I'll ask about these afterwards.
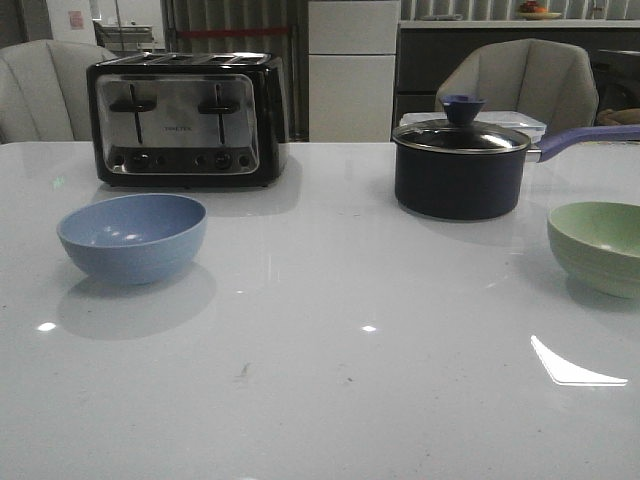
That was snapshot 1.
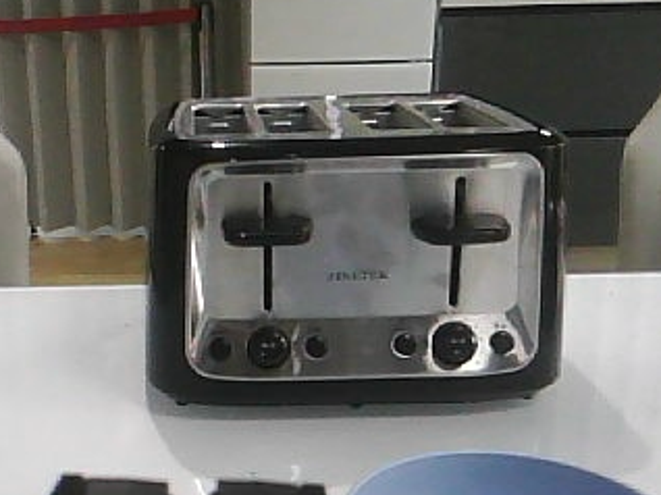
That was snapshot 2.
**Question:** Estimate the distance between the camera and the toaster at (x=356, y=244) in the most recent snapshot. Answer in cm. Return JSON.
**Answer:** {"value_cm": 62.9}

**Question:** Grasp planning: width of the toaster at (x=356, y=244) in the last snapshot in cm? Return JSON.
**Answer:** {"value_cm": 25.4}

